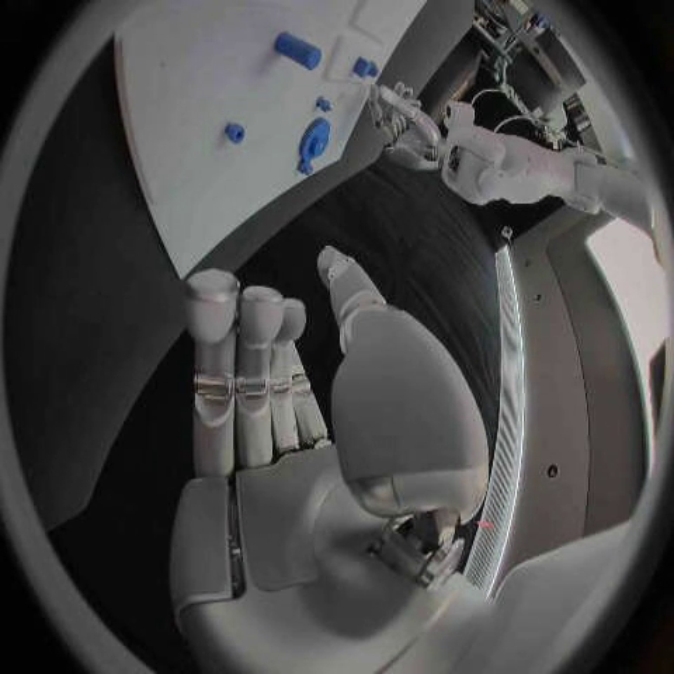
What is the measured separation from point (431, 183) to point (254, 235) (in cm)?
157.8

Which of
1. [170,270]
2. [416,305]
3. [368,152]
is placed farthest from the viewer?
[416,305]

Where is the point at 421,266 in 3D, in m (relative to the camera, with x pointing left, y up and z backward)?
(-0.492, 0.300, -0.941)

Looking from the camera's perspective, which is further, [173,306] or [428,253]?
[428,253]

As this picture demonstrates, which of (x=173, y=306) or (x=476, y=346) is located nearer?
(x=173, y=306)

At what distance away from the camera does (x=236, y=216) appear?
0.221 meters

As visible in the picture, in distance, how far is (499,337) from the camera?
1.250 meters

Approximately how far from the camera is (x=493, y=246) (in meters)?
1.606

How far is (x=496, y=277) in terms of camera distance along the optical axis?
146.6 cm

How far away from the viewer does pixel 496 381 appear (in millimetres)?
1117

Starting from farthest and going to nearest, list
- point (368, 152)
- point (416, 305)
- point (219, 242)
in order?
point (416, 305) → point (368, 152) → point (219, 242)

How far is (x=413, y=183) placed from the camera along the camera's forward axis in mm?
1109

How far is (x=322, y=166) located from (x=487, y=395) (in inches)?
56.82

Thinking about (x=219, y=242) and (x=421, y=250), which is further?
(x=421, y=250)

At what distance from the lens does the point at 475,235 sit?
4.612 ft

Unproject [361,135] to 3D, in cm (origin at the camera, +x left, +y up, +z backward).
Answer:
(-7.6, 40.2, -37.4)

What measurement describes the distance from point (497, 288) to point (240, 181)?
216.2 cm

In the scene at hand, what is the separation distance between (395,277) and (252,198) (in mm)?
744

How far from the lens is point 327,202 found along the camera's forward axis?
780 mm

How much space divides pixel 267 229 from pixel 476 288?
1509mm

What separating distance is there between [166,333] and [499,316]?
209.3 cm

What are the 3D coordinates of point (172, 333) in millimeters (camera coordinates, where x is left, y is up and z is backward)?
(259, 2, -245)

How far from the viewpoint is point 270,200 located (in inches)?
10.37
